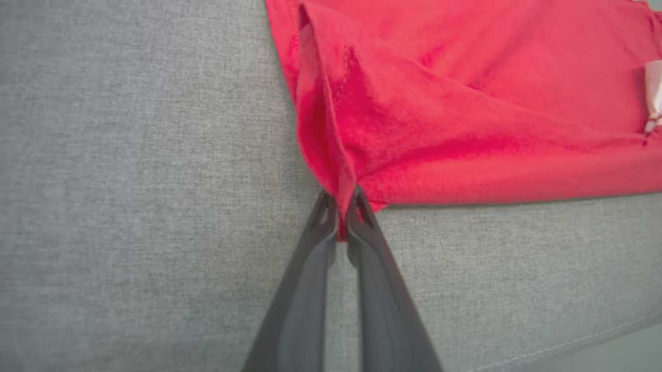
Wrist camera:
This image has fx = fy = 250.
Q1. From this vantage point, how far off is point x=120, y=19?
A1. 11.9 cm.

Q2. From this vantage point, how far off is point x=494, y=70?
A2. 15.7 cm.

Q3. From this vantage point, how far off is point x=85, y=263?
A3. 9.4 cm.

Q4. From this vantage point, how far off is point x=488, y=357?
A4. 13.0 cm.

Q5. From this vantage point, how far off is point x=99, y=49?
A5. 11.3 cm.

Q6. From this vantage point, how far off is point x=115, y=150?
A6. 10.4 cm.

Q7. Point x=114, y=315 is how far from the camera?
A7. 9.4 cm.

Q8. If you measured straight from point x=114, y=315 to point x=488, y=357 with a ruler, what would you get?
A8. 17.8 cm.

